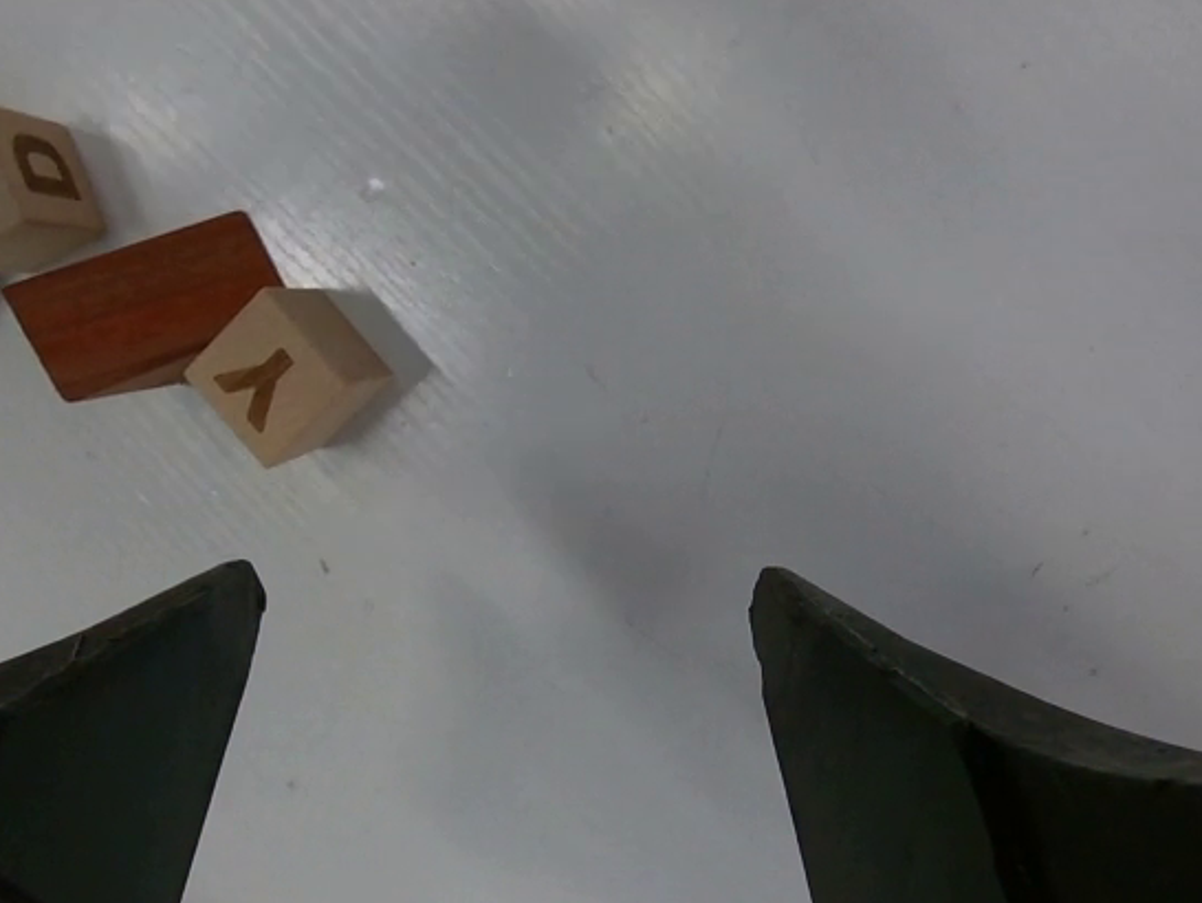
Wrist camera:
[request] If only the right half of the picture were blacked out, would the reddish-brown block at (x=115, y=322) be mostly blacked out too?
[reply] no
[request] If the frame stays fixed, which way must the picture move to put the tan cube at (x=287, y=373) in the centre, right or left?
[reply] right
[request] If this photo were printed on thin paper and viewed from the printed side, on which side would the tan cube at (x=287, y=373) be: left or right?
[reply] left
